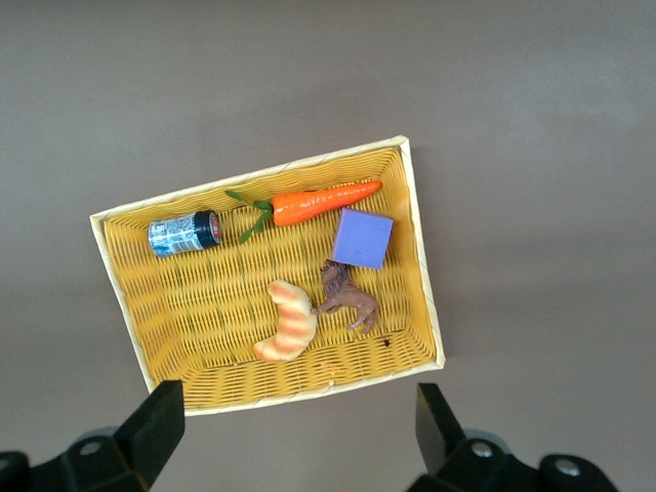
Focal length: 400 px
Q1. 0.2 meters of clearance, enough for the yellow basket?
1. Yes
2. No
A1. 2.

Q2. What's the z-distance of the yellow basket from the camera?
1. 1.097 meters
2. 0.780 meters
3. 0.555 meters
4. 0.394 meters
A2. 3.

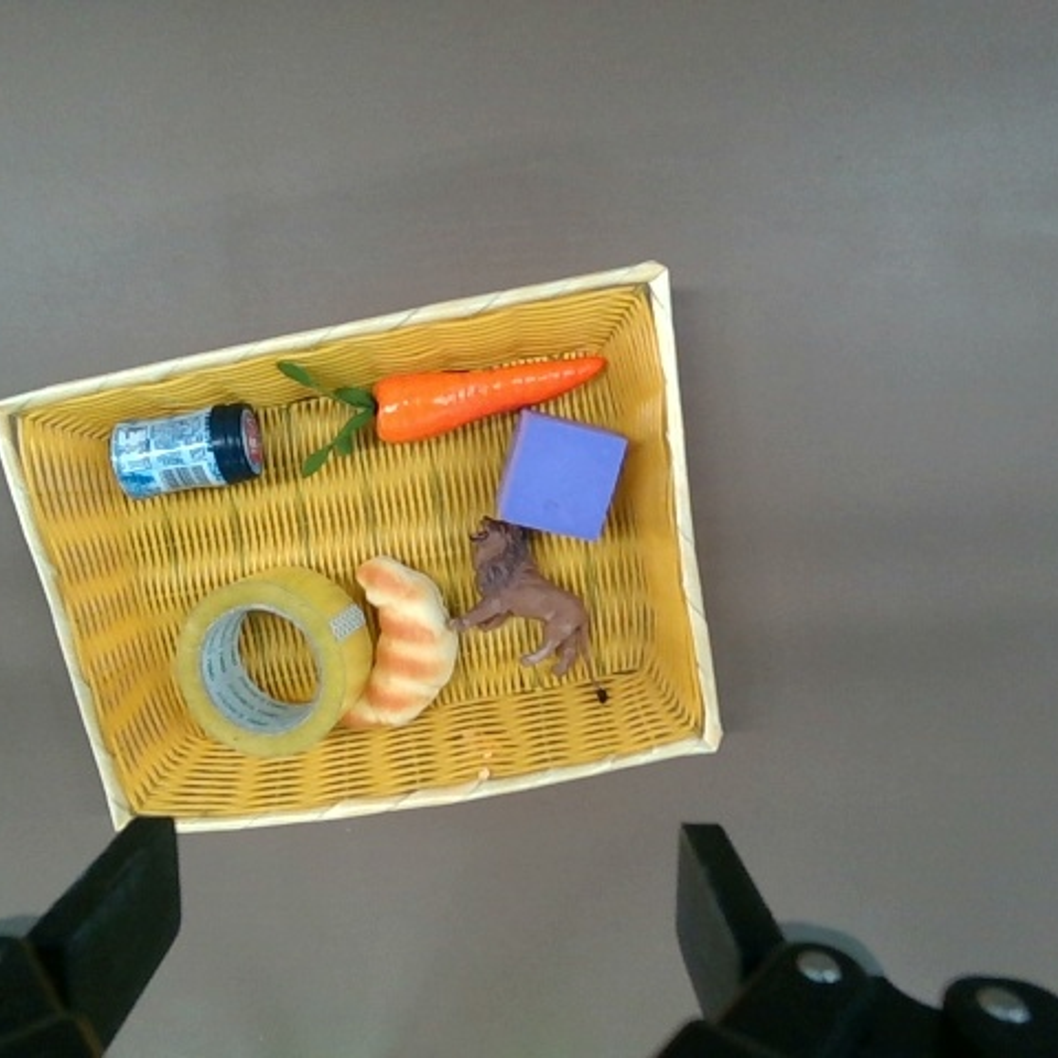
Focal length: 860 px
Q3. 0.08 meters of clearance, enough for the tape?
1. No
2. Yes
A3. 1.

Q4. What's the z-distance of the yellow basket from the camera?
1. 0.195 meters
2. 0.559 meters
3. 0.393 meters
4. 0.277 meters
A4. 2.

